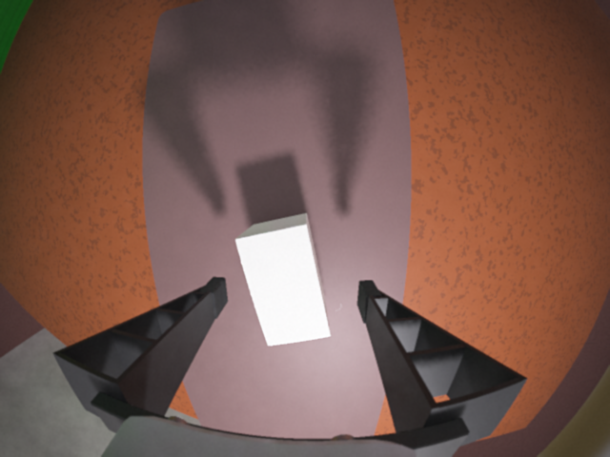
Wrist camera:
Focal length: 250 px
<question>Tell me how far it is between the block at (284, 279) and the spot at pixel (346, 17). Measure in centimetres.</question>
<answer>About 20.3 cm</answer>
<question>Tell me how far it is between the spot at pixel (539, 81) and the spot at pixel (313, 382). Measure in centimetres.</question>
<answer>About 39.4 cm</answer>
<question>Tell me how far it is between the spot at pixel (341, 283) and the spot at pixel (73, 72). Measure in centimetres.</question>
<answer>About 35.9 cm</answer>
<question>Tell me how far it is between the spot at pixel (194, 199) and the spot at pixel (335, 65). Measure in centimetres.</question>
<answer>About 14.7 cm</answer>
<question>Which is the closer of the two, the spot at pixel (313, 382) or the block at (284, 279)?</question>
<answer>The block at (284, 279)</answer>
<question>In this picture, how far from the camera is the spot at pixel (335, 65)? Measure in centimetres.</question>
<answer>About 15.9 cm</answer>
